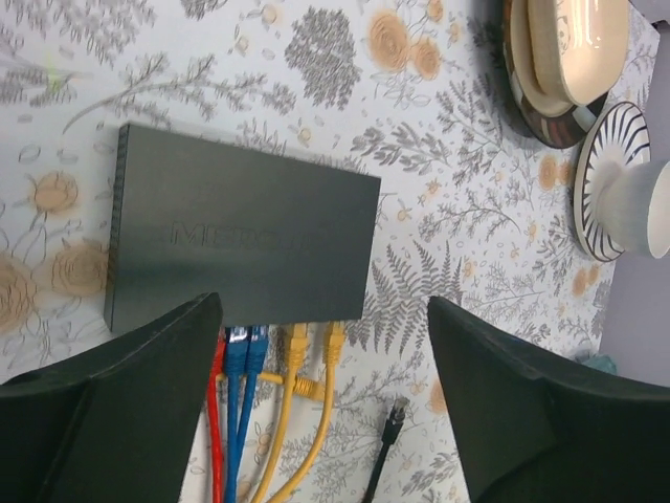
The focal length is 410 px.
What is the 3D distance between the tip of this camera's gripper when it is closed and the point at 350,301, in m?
0.13

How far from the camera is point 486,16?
354 mm

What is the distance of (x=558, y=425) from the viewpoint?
0.07 meters

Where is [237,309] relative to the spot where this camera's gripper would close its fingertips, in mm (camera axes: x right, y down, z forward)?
(-49, 12, 80)

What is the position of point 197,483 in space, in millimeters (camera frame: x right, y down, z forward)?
(-83, 146, 260)

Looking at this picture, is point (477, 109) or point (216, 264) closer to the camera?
point (216, 264)

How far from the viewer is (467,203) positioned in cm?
37.7

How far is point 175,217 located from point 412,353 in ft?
0.80

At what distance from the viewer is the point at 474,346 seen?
100 millimetres

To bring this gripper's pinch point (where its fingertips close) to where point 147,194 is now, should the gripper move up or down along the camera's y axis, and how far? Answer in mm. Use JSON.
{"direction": "up", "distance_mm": 47}

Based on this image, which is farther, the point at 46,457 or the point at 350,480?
the point at 350,480

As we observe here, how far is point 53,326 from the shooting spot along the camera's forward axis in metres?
0.20

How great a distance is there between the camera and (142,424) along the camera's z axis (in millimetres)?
87

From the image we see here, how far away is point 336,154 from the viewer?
11.18 inches

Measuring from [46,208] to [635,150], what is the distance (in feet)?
2.22

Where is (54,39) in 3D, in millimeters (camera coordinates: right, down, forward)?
(-124, -98, 185)

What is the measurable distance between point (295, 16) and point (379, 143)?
0.10m

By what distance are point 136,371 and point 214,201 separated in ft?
0.46

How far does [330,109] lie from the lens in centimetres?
27.6

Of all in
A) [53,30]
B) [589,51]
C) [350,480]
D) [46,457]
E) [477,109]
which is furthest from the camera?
[589,51]

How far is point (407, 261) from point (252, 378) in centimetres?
16.0

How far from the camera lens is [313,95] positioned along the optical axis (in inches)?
10.51

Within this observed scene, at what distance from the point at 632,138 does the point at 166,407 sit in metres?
0.66

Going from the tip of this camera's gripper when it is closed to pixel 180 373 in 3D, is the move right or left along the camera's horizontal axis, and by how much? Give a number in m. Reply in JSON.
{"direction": "left", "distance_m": 0.037}

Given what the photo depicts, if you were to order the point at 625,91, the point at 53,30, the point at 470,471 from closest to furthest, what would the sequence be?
the point at 470,471, the point at 53,30, the point at 625,91

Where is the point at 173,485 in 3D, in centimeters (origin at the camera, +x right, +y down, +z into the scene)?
(-3.9, 5.9, 10.4)

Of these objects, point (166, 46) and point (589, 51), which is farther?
point (589, 51)
